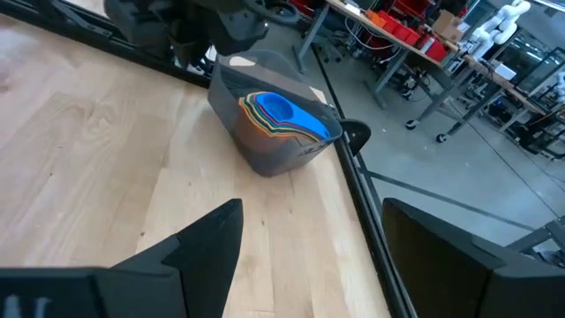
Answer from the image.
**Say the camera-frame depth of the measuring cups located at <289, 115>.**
0.396 m

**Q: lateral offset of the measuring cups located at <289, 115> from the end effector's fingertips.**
0.004 m to the left

